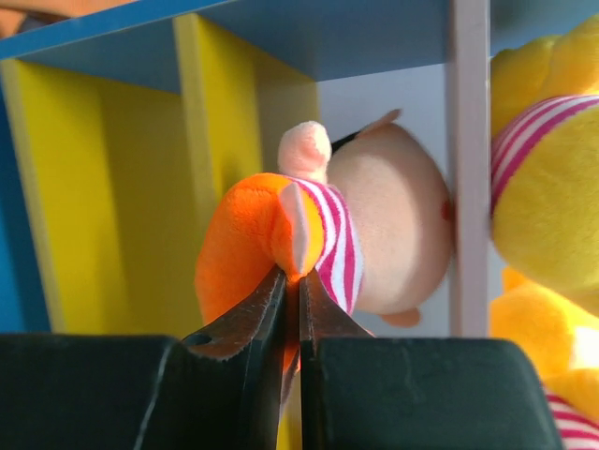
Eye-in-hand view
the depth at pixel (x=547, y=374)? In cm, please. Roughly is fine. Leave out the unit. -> 20
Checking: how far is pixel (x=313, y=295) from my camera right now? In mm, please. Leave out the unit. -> 102
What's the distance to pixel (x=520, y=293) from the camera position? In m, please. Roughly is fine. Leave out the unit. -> 0.25
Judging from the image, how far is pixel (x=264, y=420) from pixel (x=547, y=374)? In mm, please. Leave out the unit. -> 205
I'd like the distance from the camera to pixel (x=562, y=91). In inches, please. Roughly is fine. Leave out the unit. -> 7
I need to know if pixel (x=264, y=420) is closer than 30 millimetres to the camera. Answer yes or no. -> No.
